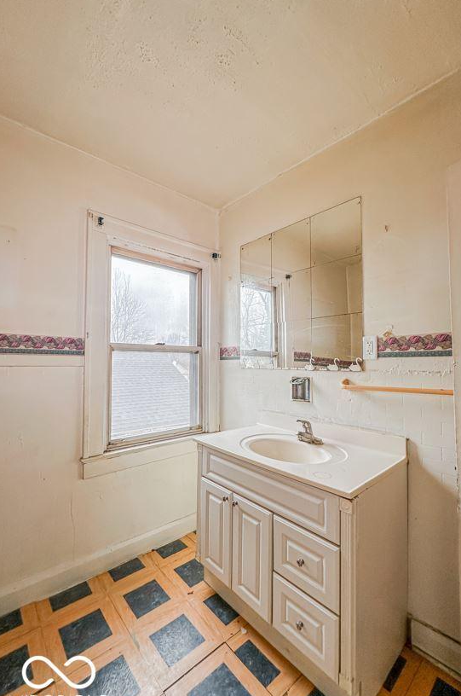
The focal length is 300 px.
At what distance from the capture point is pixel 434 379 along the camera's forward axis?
1164 mm

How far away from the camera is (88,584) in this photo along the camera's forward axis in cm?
146

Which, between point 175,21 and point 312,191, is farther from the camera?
point 312,191

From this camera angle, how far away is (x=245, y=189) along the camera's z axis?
1956 millimetres

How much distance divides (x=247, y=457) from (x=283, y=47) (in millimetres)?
1527

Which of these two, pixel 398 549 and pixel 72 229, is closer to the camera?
pixel 398 549

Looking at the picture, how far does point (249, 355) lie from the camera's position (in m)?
1.93

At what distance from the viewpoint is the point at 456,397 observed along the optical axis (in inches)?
39.5

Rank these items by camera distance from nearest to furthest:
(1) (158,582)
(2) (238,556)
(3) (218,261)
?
(2) (238,556) → (1) (158,582) → (3) (218,261)

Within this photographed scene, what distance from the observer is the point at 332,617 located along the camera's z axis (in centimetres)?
90

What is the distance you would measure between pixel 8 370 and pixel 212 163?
151 centimetres

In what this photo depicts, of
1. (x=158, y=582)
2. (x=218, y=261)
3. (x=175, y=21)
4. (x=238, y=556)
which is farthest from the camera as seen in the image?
(x=218, y=261)

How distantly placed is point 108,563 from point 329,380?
5.04ft

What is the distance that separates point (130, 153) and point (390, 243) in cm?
141

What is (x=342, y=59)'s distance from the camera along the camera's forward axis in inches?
44.2

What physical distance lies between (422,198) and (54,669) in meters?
2.18

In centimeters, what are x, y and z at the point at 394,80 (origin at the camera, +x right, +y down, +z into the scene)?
(65, -106, 120)

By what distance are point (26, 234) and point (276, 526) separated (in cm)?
170

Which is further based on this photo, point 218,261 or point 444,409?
point 218,261

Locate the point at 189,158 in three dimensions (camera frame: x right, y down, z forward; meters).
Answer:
(-0.23, -1.04, 1.66)

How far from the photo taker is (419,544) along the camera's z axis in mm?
1155

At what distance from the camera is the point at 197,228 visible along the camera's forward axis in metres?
2.08

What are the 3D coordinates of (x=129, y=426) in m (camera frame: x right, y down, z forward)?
(-0.60, 0.47, 1.76)
